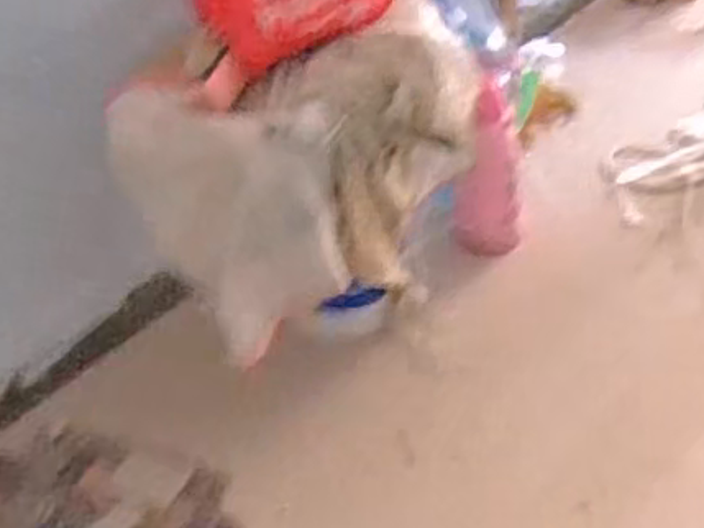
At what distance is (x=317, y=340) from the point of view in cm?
182.2

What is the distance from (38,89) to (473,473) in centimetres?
104.6

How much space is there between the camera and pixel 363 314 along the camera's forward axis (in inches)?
75.00

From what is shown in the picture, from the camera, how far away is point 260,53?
5.038 feet

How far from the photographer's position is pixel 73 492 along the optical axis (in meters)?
1.771

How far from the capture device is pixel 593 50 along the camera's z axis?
2.658 meters

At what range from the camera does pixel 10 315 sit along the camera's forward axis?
6.094ft

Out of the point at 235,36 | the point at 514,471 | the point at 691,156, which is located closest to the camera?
the point at 235,36

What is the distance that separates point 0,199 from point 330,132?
2.144ft

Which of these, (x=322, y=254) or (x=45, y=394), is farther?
(x=45, y=394)

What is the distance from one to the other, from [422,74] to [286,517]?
30.77 inches

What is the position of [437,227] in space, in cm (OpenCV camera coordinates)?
(16.9, -7.4, 194.9)

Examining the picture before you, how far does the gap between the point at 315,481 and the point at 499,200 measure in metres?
0.687

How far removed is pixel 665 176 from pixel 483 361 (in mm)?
762

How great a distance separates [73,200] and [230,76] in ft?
1.665

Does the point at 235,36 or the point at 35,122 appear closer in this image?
the point at 235,36

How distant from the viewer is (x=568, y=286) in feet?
6.577

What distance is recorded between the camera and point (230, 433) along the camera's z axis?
1792 mm

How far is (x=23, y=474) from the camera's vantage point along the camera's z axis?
1.807 metres

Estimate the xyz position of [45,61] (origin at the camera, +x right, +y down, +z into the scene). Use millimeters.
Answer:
(-560, -371, 1802)

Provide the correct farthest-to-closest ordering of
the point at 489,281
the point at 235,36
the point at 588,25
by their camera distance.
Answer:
the point at 588,25 > the point at 489,281 > the point at 235,36

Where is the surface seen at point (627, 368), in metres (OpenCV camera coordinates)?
(0.520, 0.196, 1.861)

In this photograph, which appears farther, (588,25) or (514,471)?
(588,25)
